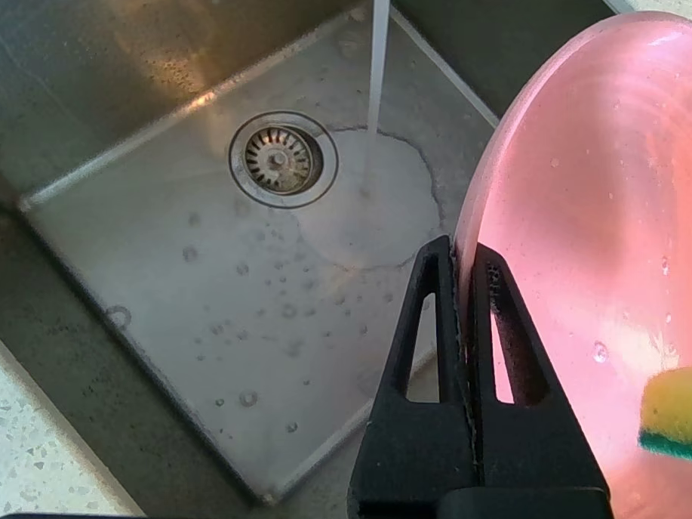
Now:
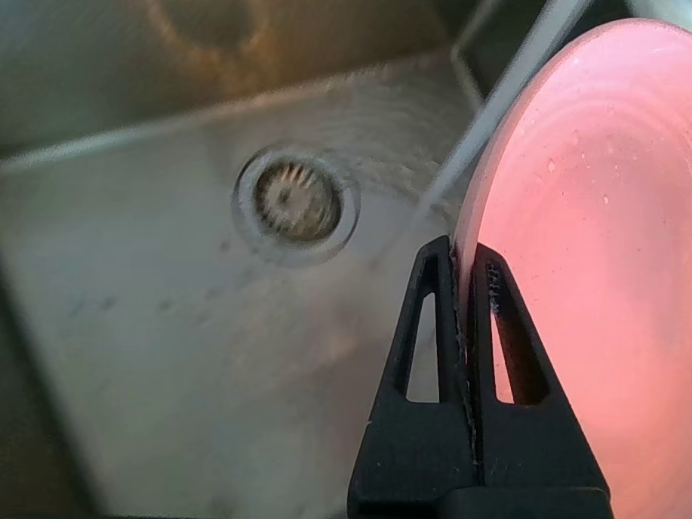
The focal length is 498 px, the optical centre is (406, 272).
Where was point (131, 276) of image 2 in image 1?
[167, 250]
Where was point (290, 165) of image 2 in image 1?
[269, 130]
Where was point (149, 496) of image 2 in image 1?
[232, 415]
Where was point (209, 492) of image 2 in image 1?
[278, 401]
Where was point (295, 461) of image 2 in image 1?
[341, 363]
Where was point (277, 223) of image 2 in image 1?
[273, 180]
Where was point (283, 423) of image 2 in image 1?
[322, 335]
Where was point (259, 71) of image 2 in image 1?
[218, 57]
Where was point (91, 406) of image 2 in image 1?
[167, 357]
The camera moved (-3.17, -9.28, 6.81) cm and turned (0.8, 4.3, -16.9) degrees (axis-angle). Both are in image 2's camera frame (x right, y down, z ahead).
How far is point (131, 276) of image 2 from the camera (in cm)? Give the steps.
Same point in image 1: (167, 250)
Lens distortion: small
With the camera's turn undone = (167, 250) rotated by (-0.8, -4.3, 16.9) degrees = (137, 179)
Parallax in y = 179 - 276 = -97 px
Pixels from centre = 179 - 272 = -93 px
Depth = (focal length · move down - pixels from centre · move ahead) / parallax = (498 · (-9.28) - (-93) · 6.81) / (-97) = (-4621.44 - (-633.33)) / (-97) = -3988.11 / (-97) = 41.1 cm
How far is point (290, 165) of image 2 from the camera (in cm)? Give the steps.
Same point in image 1: (269, 130)
Lens distortion: small
With the camera's turn undone = (269, 130) rotated by (-0.8, -4.3, 16.9) degrees = (277, 95)
Parallax in y = 95 - 165 = -70 px
Pixels from centre = 95 - 272 = -177 px
Depth = (focal length · move down - pixels from centre · move ahead) / parallax = (498 · (-9.28) - (-177) · 6.81) / (-70) = (-4621.44 - (-1205.37)) / (-70) = -3416.07 / (-70) = 48.8 cm
